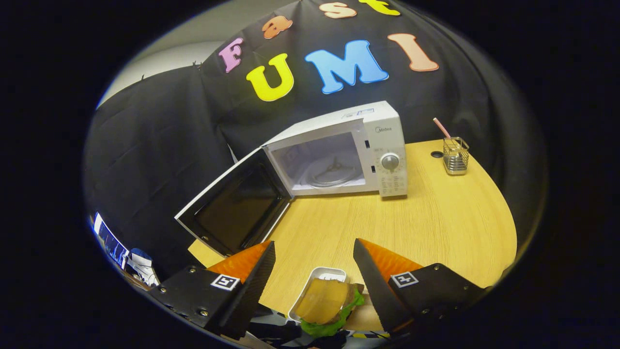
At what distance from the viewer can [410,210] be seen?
33.7cm

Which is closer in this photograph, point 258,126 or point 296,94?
point 296,94

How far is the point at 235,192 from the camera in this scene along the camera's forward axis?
377 millimetres

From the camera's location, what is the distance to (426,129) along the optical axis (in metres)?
0.592

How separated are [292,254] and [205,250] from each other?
447 millimetres

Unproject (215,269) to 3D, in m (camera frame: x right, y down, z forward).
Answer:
(-0.067, 0.069, 0.075)

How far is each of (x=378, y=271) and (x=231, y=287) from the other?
8.9 centimetres

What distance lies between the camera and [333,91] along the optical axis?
26.53 inches

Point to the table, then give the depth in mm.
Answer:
(436, 218), 278 mm

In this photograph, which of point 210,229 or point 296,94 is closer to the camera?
point 210,229

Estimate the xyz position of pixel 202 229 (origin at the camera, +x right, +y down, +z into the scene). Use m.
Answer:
(-0.243, 0.120, 0.265)

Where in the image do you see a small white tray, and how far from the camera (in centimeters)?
[316, 273], 25.6 centimeters

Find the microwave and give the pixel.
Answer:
(339,155)

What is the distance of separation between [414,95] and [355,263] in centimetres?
79.4

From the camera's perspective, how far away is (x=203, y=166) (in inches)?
35.39

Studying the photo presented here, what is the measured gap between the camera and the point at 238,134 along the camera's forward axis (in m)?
1.004

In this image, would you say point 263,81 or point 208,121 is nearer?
point 263,81

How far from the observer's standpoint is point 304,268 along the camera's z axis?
305mm

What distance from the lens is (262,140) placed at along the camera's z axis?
3.229 feet

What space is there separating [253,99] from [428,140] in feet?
3.413

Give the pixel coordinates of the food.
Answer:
(325, 303)
